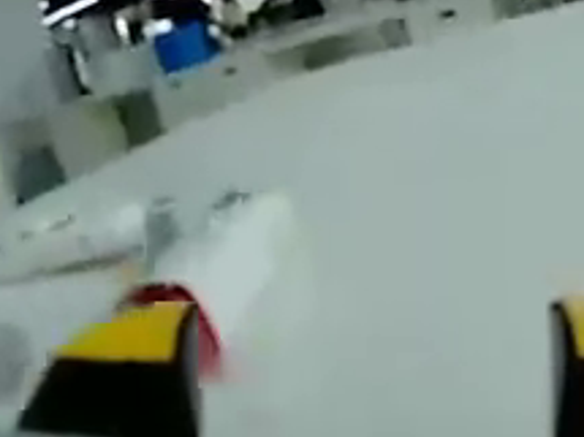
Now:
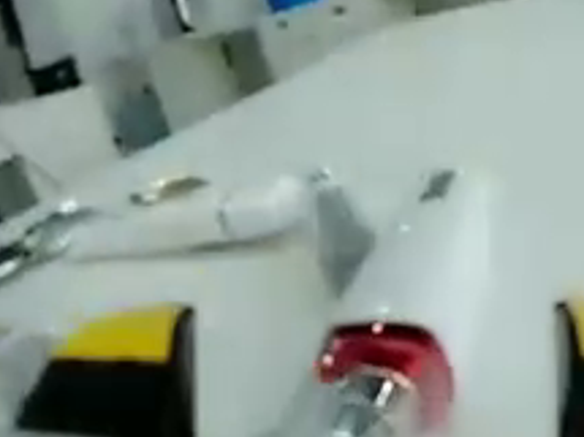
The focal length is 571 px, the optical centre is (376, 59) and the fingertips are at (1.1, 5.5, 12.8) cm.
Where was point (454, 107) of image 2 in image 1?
[356, 144]
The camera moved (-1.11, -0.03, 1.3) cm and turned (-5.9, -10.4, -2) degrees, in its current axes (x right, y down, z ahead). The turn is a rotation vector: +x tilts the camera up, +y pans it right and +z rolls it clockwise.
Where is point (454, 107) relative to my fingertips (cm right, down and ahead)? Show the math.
Same point in image 1: (356, 144)
Lens distortion: too large to triangulate
Depth by eye ≈ 38.7 cm
Right of the camera = (x - centre x) · depth / focal length = (454 - 376) · 38.7 / 571 = 5.3 cm
Down from the camera = (y - centre y) · depth / focal length = (107 - 59) · 38.7 / 571 = 3.3 cm
Offset = (right, down, depth) - fingertips = (5.3, 3.3, 38.7) - (1.1, 5.5, 12.8) = (4.2, -2.2, 25.9) cm
Is that point where the fingertips would close? no
